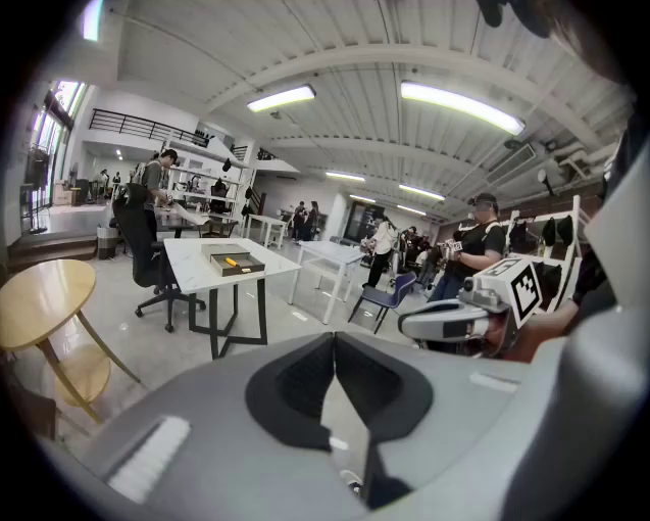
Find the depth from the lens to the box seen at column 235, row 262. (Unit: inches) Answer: Somewhere near 31.4 in.
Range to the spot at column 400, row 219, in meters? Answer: Maybe 4.991 m.
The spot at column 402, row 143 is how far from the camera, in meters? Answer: Its depth is about 2.288 m.
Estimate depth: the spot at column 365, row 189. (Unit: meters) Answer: The spot at column 365, row 189 sits about 4.838 m away.
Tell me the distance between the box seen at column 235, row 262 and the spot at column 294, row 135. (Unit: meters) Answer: It's about 3.826 m.
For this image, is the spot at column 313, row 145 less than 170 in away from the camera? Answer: yes
